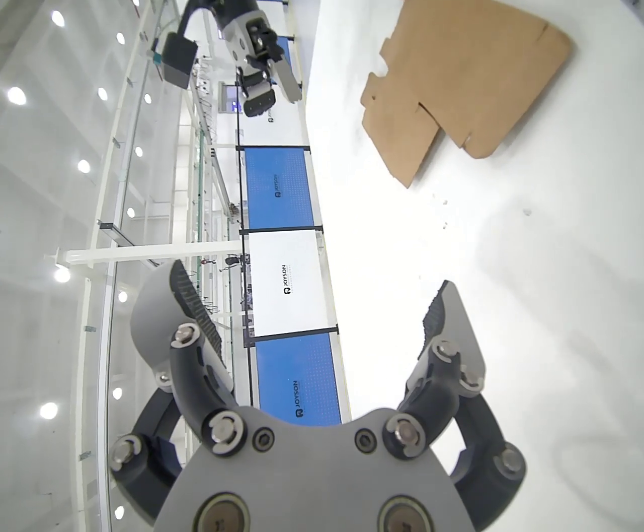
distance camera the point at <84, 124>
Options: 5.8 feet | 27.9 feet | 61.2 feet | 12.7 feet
12.7 feet
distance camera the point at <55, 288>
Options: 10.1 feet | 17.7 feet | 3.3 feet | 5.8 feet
10.1 feet
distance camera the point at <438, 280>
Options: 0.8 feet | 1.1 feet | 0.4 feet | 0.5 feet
0.8 feet
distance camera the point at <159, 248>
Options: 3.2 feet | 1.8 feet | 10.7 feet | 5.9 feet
10.7 feet
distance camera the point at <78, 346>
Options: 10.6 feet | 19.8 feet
10.6 feet
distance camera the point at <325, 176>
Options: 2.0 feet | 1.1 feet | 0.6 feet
2.0 feet
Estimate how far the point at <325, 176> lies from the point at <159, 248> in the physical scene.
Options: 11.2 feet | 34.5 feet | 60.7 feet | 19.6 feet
11.2 feet
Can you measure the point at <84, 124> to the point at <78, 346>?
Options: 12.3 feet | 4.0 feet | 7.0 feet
12.3 feet
